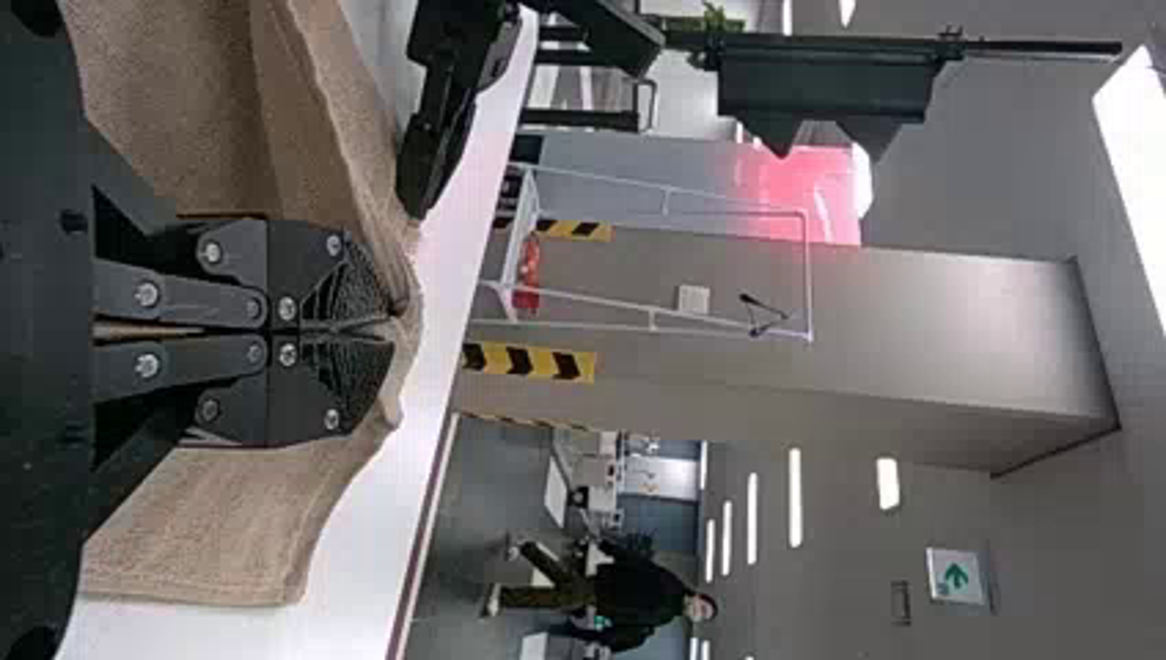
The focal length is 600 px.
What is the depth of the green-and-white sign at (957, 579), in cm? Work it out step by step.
True size ≈ 23.3 cm
Edge pixels: (955, 604), (960, 552)
Size in the image = √((960 - 955)² + (604 - 552)²) = 52 px
Depth = focal length · true size / size in the image = 600 · 23.3 / 52 = 268.8 cm
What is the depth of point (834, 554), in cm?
499.2
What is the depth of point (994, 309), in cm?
230.6
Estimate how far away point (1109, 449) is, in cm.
212.9
